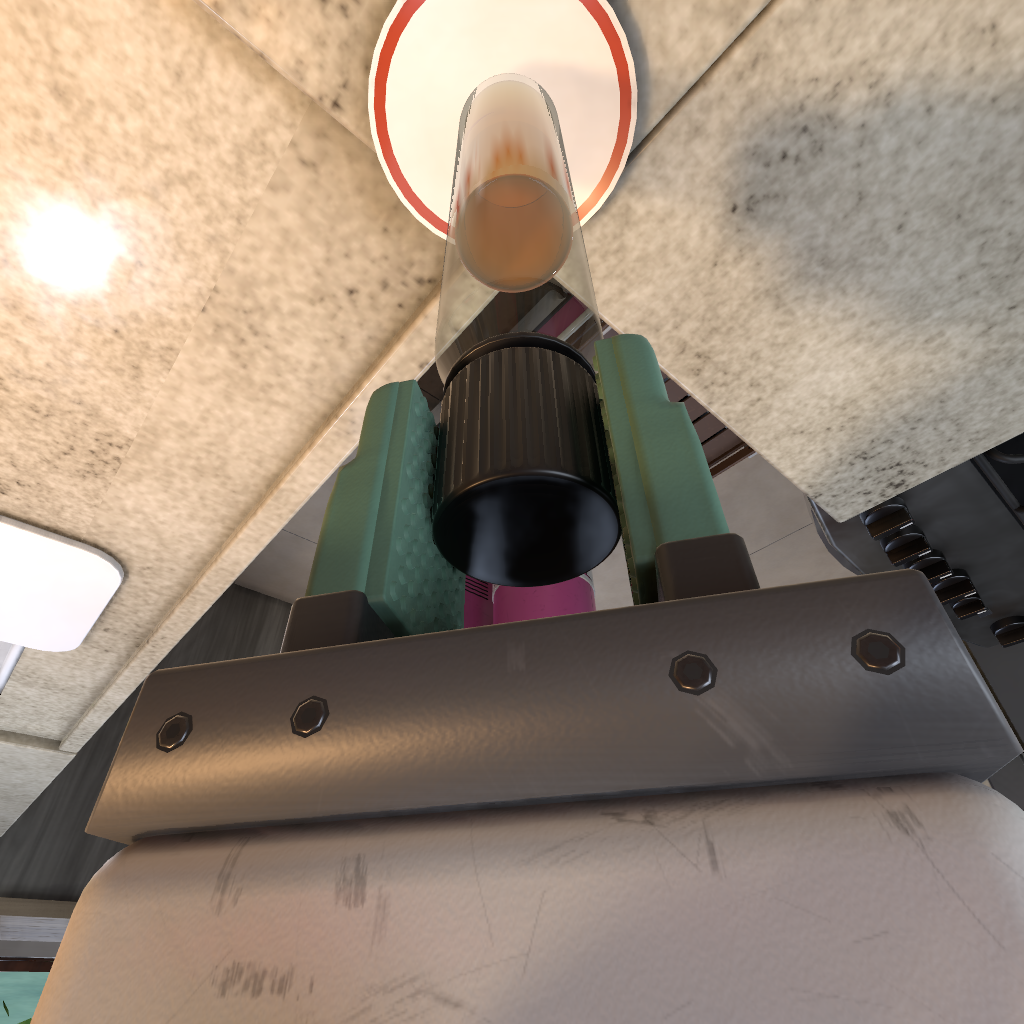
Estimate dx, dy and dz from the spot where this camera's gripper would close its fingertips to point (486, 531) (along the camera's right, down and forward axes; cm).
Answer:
(-0.7, 2.2, -2.1)

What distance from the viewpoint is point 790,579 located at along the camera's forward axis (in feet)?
7.61

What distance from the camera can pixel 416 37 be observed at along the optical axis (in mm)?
237

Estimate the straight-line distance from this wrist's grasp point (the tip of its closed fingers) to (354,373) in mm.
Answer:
295

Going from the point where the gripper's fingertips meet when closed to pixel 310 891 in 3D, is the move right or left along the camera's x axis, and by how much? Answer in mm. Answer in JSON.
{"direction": "left", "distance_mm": 21}

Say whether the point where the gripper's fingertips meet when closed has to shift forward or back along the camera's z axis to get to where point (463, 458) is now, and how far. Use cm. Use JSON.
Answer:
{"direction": "back", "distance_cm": 2.6}

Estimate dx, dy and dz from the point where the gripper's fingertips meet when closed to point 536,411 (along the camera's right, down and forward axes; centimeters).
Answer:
(0.2, 0.0, -2.4)

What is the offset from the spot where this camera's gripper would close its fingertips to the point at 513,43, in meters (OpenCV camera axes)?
(-0.002, -0.174, 0.113)

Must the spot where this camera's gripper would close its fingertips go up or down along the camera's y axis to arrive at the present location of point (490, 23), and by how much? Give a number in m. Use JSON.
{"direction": "up", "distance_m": 0.178}

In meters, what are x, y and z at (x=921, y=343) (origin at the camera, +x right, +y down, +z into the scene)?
(0.253, -0.104, 0.365)

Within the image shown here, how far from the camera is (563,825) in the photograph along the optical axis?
0.06 meters

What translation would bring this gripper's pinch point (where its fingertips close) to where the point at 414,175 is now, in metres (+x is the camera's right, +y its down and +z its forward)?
(-0.048, -0.139, 0.146)

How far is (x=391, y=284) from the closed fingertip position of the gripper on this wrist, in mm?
256

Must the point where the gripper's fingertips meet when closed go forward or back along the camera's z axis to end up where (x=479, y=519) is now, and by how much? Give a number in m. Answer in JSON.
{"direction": "back", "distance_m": 0.024}

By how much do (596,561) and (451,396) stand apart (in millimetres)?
44

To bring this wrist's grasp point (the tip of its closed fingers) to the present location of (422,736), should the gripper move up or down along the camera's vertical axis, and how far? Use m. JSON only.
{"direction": "down", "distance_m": 0.043}

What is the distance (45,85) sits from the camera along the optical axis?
26.9 cm

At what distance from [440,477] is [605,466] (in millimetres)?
30

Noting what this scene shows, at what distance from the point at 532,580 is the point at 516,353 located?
0.151ft

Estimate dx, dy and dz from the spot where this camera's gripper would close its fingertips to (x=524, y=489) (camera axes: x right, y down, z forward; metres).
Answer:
(0.000, 0.015, -0.030)
